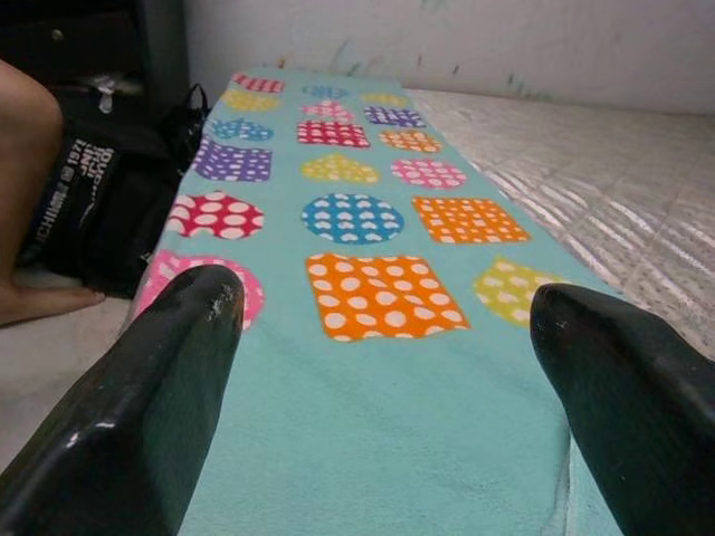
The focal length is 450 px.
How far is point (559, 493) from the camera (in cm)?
27.0
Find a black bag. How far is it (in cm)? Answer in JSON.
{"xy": [107, 198], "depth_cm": 99.0}
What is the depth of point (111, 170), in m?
0.977
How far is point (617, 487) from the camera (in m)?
0.072
